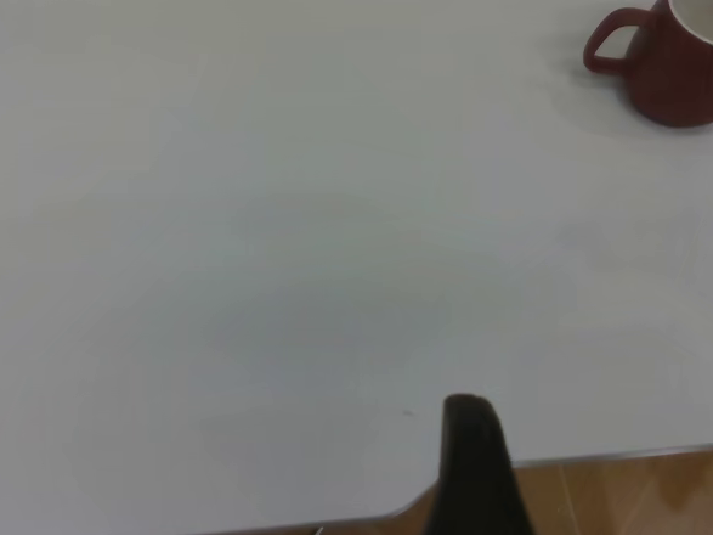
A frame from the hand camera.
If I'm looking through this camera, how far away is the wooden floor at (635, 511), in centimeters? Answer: 136.5 centimeters
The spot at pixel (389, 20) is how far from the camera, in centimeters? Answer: 62.7 centimeters
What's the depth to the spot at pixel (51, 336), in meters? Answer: 0.498 meters
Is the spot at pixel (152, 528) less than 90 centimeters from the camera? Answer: yes
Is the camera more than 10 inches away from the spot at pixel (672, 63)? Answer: yes
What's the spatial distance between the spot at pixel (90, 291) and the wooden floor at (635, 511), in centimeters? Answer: 117.8 centimeters
